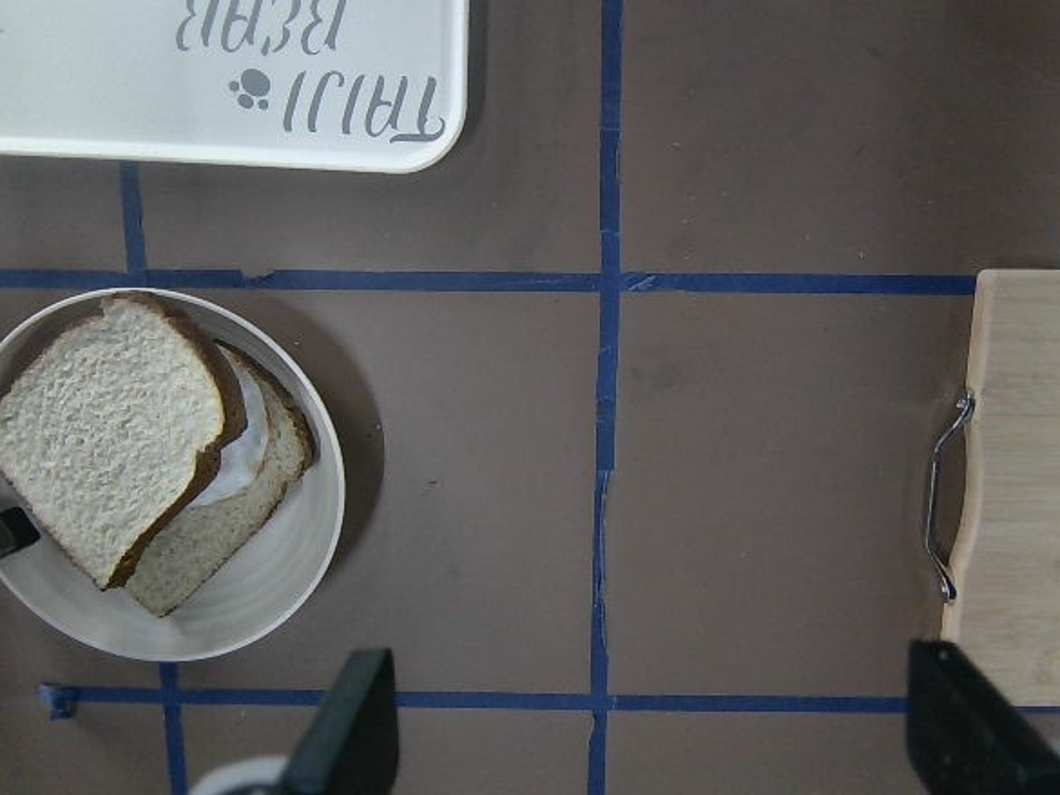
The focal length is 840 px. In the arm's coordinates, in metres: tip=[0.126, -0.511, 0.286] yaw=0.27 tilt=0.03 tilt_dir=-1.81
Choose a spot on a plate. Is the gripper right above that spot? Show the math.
Plate: at (272, 576)
Going straight down, the gripper lands at: (616, 404)
Error right in the image ≈ -0.187 m
Error up in the image ≈ -0.092 m
Image right, in the arm's axes = (cos(yaw), sin(yaw)) = (cos(0.27), sin(0.27)) = (0.964, 0.267)
Image up, in the arm's axes = (-sin(yaw), cos(yaw)) = (-0.267, 0.964)
Move = error right * image right + error up * image up = -0.187 * (0.964, 0.267) + (-0.092) * (-0.267, 0.964) = (-0.156, -0.139) m
Target = tip + move = (0.126, -0.511) + (-0.156, -0.139) = (-0.030, -0.650) m
Distance to move = sqrt((-0.156)^2 + (-0.139)^2) = 0.209 m
Lined up (within 0.02 m)? 0.209 >= 0.02, so no
